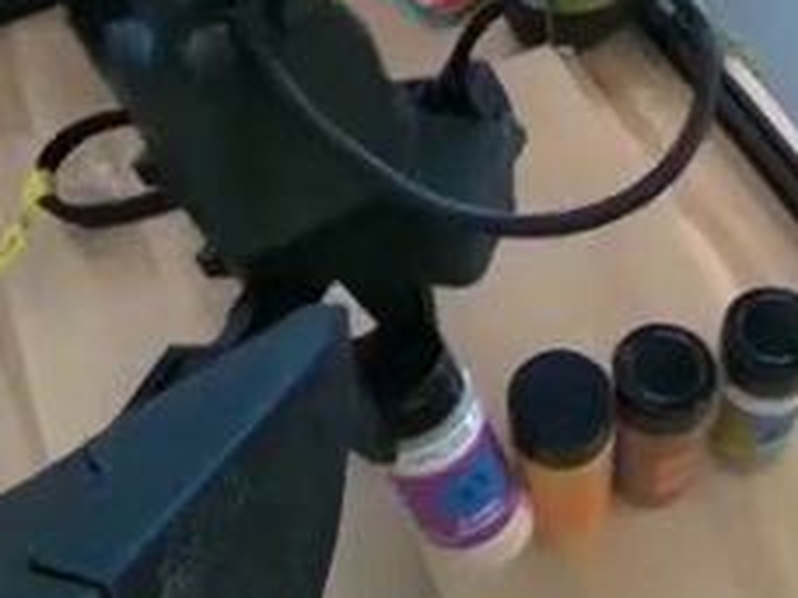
**Question:** Given a maximum jaw aperture of 0.02m, is the orange-labelled spice jar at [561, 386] narrow enough to be grasped between the jaws?
**Answer:** no

**Question:** camera fixed. does the orange-labelled spice jar move left or right to get centred horizontally?
**Answer:** left

